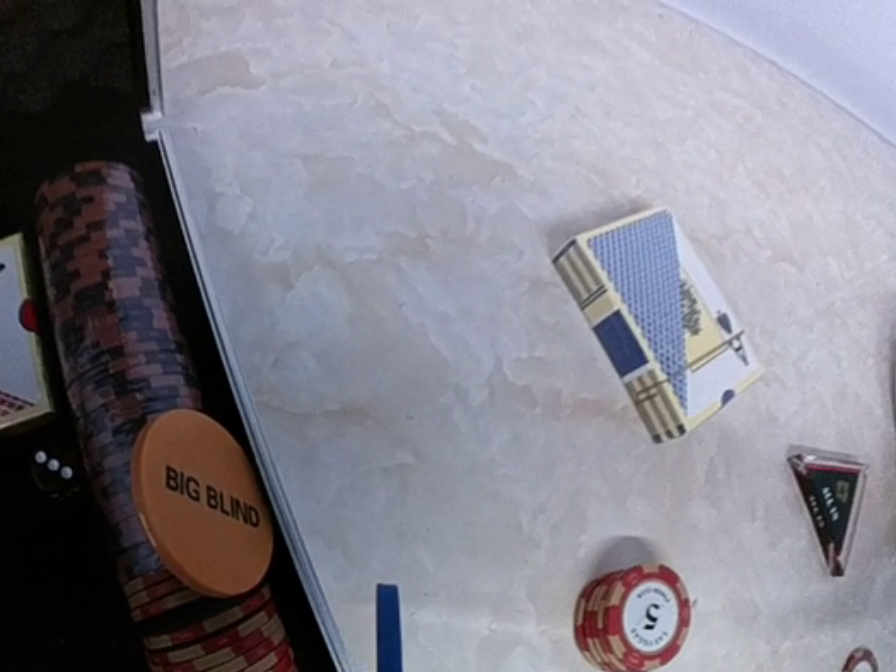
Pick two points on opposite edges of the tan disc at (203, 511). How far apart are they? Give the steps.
Physical size ≈ 4.7 cm
Edges: (166, 413), (235, 595)
Apparent size = √((235 − 166)² + (595 − 413)²) = 195 px
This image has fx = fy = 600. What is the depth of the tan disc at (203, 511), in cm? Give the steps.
Distance = focal length × physical size ÷ apparent size = 600 × 4.7 ÷ 195 = 14.5 cm
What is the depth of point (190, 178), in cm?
21.8
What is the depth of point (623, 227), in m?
0.23
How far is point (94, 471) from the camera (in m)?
0.15
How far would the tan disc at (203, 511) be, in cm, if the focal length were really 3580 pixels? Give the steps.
Distance = focal length × physical size ÷ apparent size = 3580 × 4.7 ÷ 195 = 86.3 cm
